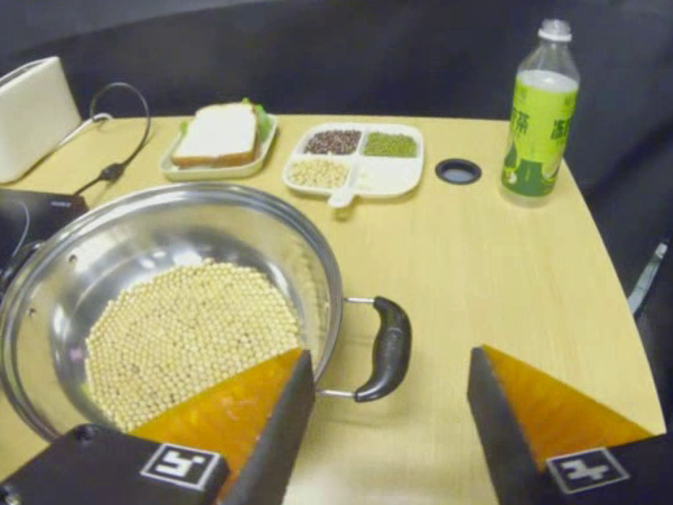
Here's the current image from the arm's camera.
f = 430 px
- Please tell me the depth of the pale wooden table @ <466, 289> as seen from the camera. (in centimetres) Reply in plain English.
- Roughly 33.9 cm.
- Check whether the distance from the camera to the shiny round steel pot @ <126, 249> exceeds 20 cm.
- Yes.
- i need the depth for the green-labelled bottle @ <539, 113>
(in centimetres) Reply in plain English.
- The depth is 32.9 cm.
- Which of the point at <202, 362> or the point at <564, 450> is the shorter distance from the camera? Reply in plain English.
- That's the point at <564, 450>.
